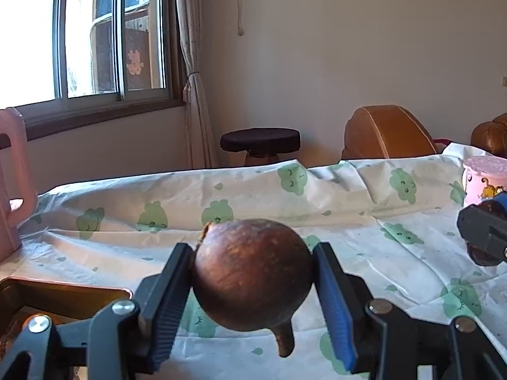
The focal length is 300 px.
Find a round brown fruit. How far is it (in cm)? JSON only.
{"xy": [252, 275], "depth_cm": 9.6}
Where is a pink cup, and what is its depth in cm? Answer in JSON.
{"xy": [490, 181], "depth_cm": 31.7}
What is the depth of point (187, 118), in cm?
235.8
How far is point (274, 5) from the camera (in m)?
2.27
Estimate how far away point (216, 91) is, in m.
2.58
